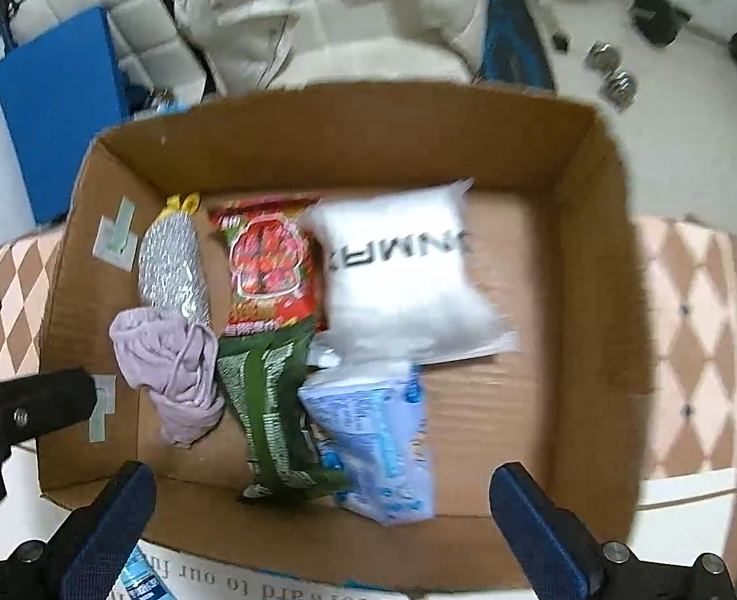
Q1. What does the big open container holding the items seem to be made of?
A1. Brown cardboard

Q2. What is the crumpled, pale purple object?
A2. A bundled piece of cloth

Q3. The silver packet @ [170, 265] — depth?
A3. About 10.0 inches

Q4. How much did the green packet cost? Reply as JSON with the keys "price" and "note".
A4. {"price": null, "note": "The photo doesn't show what the green packet cost, so I can't tell."}

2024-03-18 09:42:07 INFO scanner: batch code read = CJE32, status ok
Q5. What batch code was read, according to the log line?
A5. CJE32

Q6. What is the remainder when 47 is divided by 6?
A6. 5

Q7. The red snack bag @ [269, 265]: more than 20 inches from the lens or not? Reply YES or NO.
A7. NO

